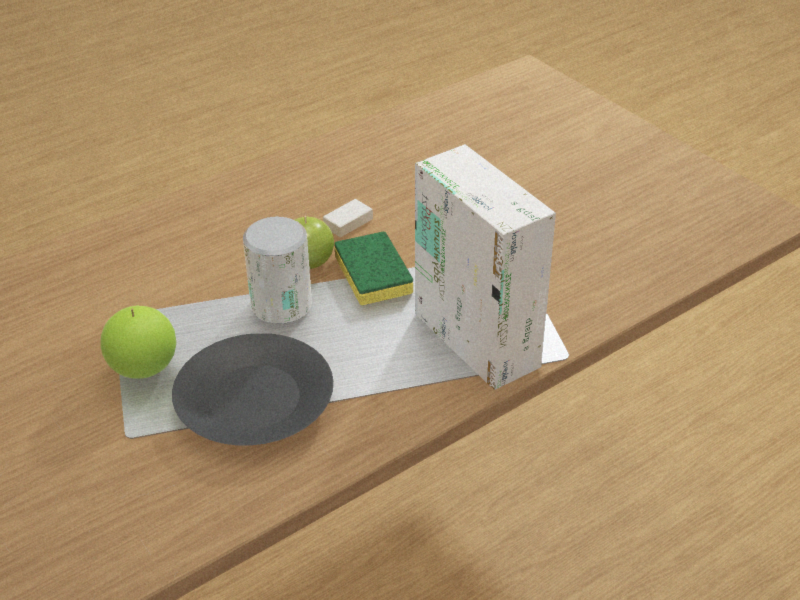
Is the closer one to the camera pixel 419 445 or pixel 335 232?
pixel 419 445

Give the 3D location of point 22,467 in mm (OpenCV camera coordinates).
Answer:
(-396, 176, 1224)

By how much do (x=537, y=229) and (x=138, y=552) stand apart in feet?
1.674

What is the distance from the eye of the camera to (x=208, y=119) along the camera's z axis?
3.090 m

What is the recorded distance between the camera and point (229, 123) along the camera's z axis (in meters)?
3.073

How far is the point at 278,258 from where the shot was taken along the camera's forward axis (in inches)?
52.23

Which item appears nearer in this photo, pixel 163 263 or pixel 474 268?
pixel 474 268

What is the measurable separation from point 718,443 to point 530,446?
13.82 inches

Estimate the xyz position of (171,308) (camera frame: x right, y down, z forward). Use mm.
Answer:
(-278, 10, 1418)

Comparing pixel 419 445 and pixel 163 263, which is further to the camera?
pixel 163 263

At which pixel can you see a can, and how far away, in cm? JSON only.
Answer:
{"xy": [277, 269], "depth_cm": 133.6}

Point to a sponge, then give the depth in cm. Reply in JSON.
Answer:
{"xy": [373, 268], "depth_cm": 143.6}

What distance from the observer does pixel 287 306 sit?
4.508 ft

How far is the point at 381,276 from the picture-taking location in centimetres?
142.4

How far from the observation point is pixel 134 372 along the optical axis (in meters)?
1.288

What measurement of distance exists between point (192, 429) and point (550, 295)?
47.3 cm

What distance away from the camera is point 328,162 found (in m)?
1.668

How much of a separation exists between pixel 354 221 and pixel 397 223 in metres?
0.060

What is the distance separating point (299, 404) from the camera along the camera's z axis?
128.1 centimetres
